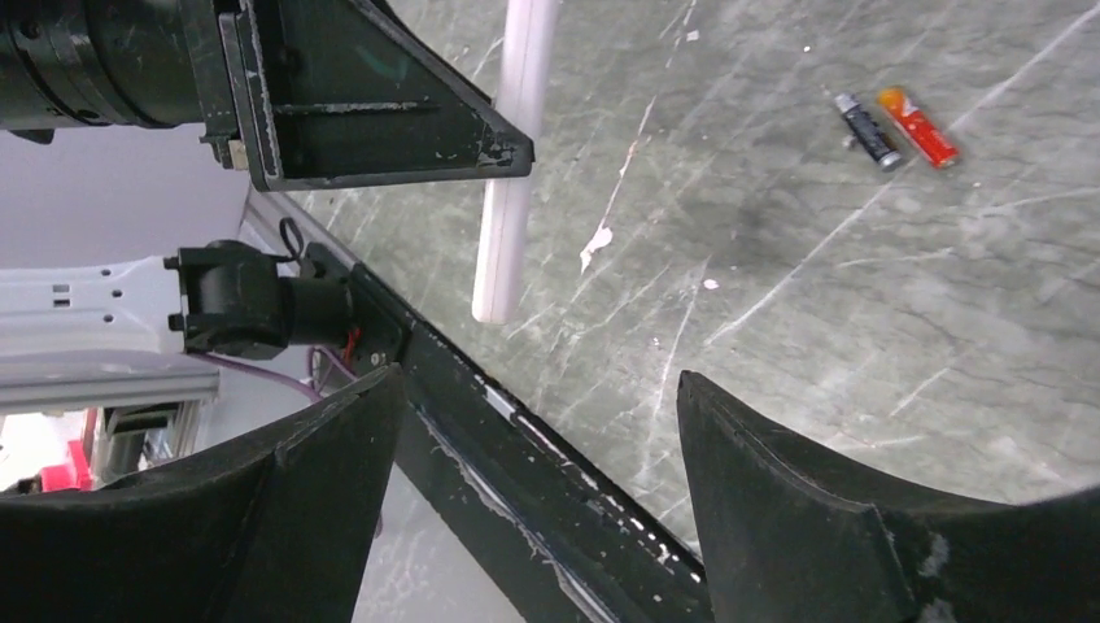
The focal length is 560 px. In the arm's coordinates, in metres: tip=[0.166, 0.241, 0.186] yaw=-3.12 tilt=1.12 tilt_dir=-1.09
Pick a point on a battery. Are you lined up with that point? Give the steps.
Battery: at (907, 116)
Spot straight below the gripper: (786, 365)
Offset right in the picture ≈ 0.058 m
Offset up in the picture ≈ 0.108 m
Picture right, in the arm's axes = (cos(yaw), sin(yaw)) = (cos(-3.12), sin(-3.12)) = (-1.000, -0.022)
Picture up, in the arm's axes = (-sin(yaw), cos(yaw)) = (0.022, -1.000)
Move = offset right * picture right + offset up * picture up = 0.058 * (-1.000, -0.022) + 0.108 * (0.022, -1.000) = (-0.056, -0.109) m
Target = tip + move = (0.166, 0.241) + (-0.056, -0.109) = (0.110, 0.132) m
Distance to move = sqrt((-0.056)^2 + (-0.109)^2) = 0.123 m
Lined up (within 0.02 m)? 0.123 >= 0.02, so no
